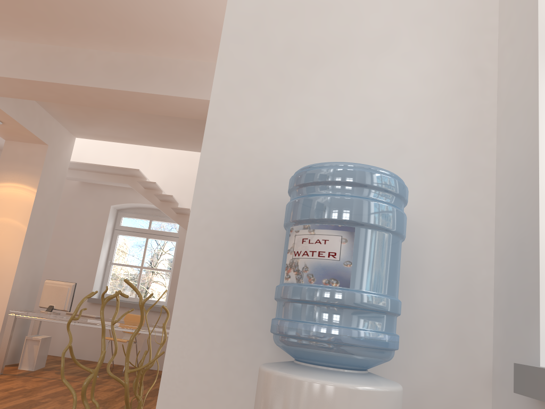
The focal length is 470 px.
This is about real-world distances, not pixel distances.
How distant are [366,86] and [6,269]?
598 cm

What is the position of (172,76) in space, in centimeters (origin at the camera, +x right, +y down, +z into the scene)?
(-98, -125, 461)

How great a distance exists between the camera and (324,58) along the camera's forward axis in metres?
1.91

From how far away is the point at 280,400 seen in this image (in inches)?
47.8

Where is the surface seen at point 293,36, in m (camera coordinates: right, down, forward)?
(0.09, -0.69, 1.93)

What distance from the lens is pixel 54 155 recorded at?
6.82 m

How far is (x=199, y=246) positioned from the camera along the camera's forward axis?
1730 mm

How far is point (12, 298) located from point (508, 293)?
6.34 m

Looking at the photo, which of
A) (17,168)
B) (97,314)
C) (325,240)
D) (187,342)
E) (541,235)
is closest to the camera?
(325,240)

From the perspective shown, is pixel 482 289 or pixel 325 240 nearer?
pixel 325 240

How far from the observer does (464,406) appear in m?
1.58

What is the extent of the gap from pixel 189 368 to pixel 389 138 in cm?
112

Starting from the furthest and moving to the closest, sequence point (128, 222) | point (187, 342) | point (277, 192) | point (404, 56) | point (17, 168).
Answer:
point (128, 222) → point (17, 168) → point (404, 56) → point (277, 192) → point (187, 342)

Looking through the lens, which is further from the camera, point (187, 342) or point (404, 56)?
point (404, 56)

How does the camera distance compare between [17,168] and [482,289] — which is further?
[17,168]

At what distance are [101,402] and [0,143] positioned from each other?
5.53 m

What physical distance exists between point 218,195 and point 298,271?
573 mm

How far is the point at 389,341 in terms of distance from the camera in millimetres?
1270

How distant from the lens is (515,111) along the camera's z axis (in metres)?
1.68

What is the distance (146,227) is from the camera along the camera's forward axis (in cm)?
1044

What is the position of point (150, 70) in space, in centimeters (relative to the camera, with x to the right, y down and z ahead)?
(-120, -131, 464)

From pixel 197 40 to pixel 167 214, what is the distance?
153 inches

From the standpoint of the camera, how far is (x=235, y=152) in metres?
1.81
